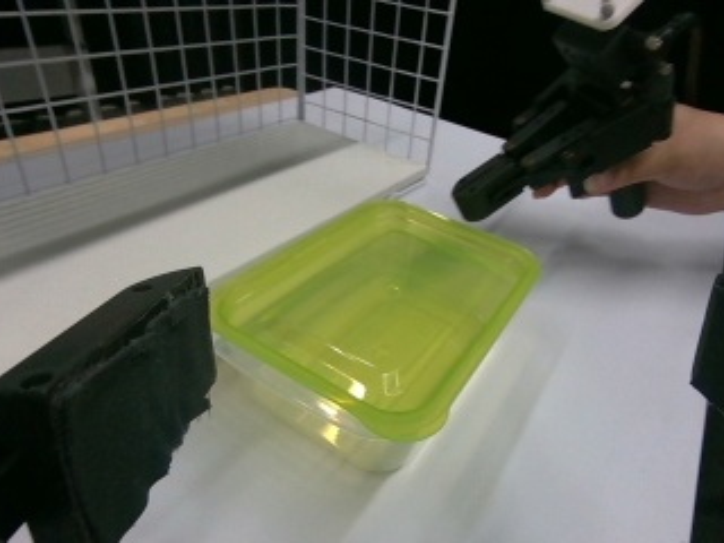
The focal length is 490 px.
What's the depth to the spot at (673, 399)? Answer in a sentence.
The depth is 9.8in.
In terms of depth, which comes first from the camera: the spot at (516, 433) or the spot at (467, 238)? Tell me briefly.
Looks like the spot at (516, 433).
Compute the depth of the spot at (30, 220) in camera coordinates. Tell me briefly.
About 12.4in from the camera.
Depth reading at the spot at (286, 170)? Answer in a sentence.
That's 16.0in.
